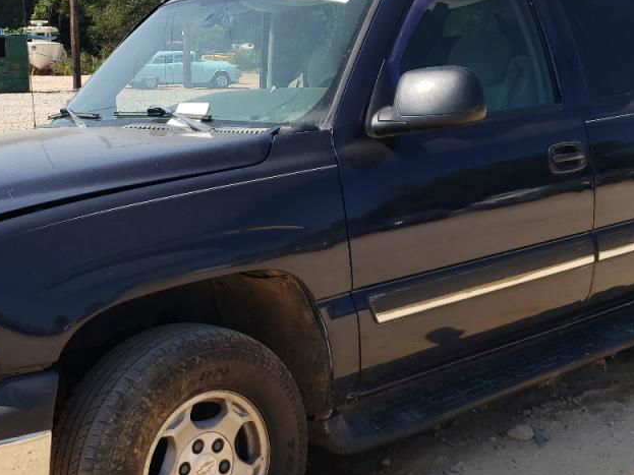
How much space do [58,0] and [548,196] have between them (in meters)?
70.0

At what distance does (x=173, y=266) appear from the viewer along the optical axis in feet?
8.55

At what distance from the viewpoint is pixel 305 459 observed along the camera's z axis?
2.97 meters

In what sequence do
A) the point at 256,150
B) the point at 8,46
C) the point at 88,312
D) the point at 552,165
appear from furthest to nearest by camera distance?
the point at 8,46
the point at 552,165
the point at 256,150
the point at 88,312

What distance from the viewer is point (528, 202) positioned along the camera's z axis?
3562mm

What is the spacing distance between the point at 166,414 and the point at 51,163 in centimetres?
87

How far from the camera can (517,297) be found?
3.60 meters

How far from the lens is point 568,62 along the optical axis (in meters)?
3.88

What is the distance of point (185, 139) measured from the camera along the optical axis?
3.03 m

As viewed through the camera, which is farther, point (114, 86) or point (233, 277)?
point (114, 86)

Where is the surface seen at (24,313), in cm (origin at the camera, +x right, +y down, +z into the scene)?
(-76, 20, 234)

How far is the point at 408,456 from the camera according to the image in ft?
12.5

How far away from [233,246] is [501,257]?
1.22m

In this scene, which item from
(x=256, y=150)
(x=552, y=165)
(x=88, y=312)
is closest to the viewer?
(x=88, y=312)

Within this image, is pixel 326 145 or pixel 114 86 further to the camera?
pixel 114 86

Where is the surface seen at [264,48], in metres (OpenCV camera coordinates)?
(-0.20, -0.73, 3.54)

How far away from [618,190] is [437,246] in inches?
44.5

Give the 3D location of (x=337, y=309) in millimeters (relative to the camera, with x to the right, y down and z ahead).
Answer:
(67, 240, 3006)

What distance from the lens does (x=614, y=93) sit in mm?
4040

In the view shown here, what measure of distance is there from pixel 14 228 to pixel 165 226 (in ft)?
1.39

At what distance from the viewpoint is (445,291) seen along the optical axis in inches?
130

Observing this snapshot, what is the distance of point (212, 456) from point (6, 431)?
2.21ft
